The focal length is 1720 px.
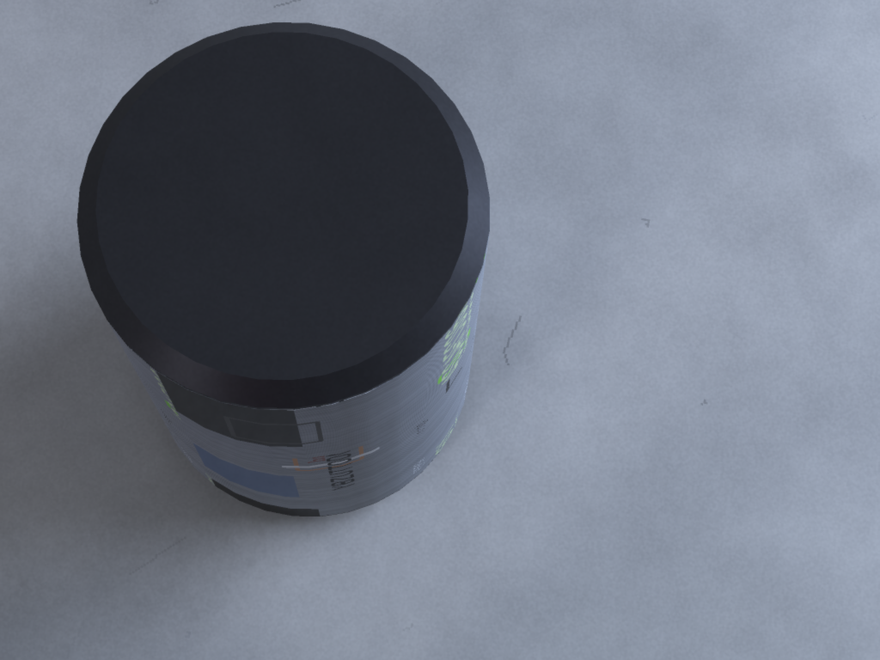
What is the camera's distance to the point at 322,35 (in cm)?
31.5

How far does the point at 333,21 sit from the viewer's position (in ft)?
1.433

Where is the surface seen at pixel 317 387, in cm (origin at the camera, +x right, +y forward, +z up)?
(-2.1, 29.7, -1.0)

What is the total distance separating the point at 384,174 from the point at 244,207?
0.026 metres

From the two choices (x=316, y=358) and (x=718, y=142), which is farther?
(x=718, y=142)

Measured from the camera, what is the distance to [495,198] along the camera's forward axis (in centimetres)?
42.4

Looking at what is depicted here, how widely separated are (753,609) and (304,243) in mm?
156

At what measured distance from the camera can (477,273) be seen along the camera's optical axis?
306mm

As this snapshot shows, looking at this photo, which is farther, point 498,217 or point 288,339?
point 498,217

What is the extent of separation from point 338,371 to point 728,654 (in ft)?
0.472

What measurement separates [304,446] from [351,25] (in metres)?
0.148

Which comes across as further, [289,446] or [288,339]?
[289,446]

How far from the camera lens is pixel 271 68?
1.025ft

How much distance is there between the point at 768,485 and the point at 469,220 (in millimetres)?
135

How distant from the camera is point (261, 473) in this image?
354 millimetres

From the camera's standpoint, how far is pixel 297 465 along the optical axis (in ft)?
1.124

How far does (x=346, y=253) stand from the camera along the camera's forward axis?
0.993 ft

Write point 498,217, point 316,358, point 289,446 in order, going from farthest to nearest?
point 498,217, point 289,446, point 316,358

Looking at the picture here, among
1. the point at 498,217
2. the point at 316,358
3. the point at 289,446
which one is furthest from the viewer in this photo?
the point at 498,217

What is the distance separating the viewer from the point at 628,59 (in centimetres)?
43.5

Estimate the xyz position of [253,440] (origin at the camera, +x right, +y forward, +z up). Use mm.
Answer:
(-35, 324, -21)

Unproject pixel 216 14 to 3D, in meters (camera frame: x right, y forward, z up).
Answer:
(-0.057, 0.437, 0.080)
